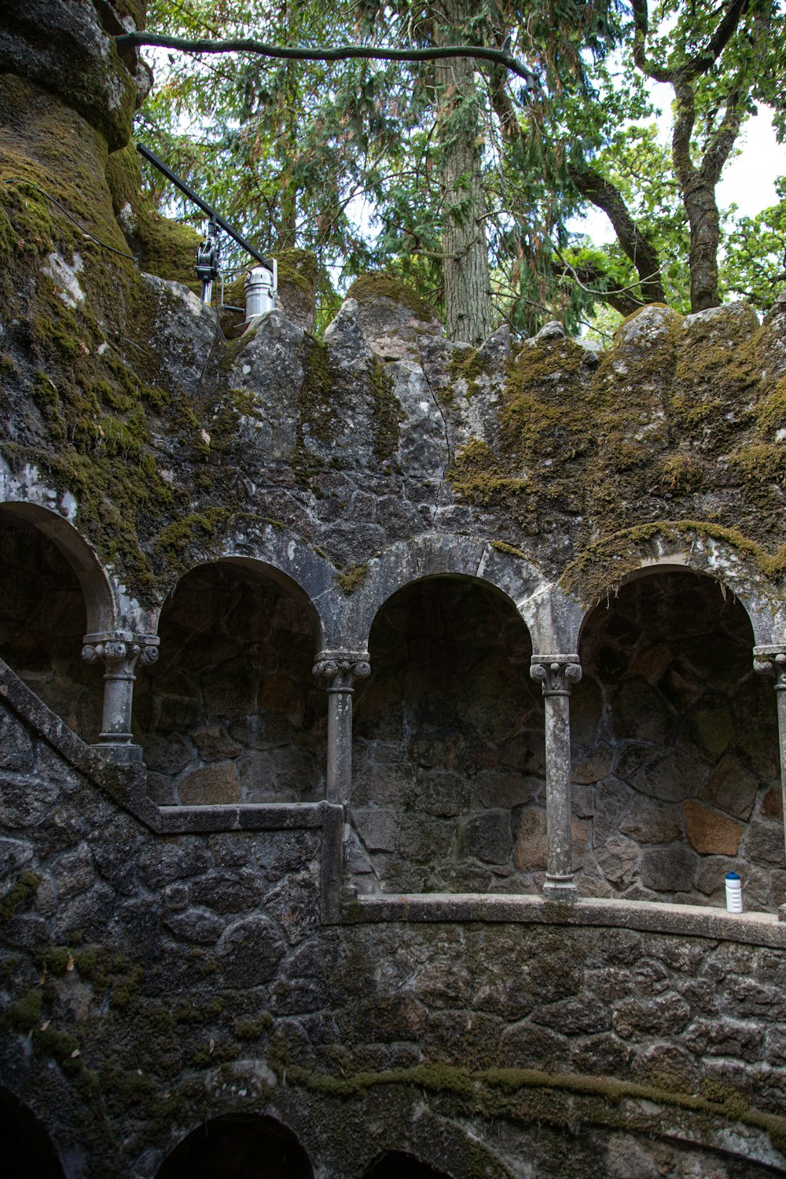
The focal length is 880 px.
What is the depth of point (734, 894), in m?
4.621
